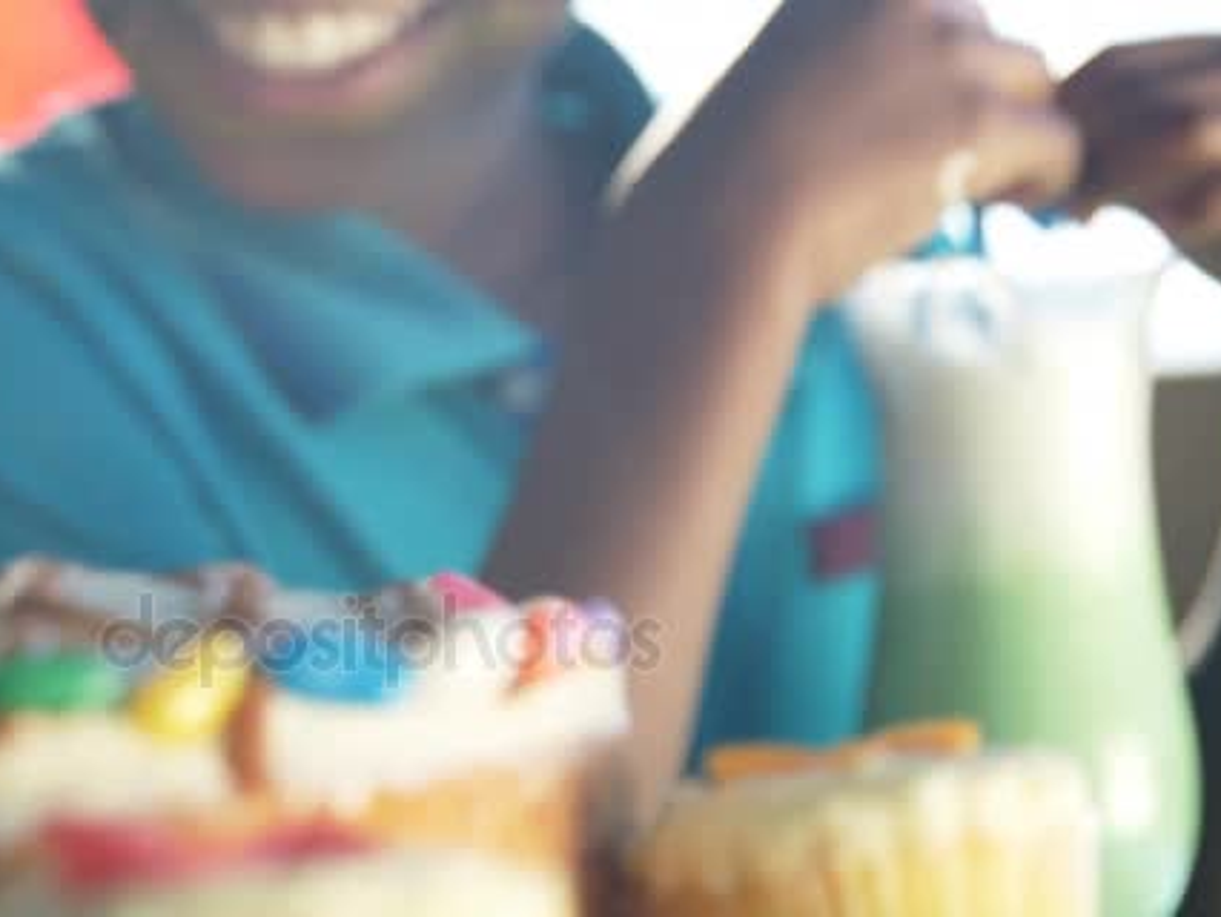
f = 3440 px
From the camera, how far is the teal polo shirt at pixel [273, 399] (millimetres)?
1053 millimetres

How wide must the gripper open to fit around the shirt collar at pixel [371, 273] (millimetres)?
144 millimetres

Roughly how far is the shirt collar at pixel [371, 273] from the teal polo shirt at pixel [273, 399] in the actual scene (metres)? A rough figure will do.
0.05 metres

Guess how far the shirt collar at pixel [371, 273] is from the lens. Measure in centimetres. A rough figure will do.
106 centimetres

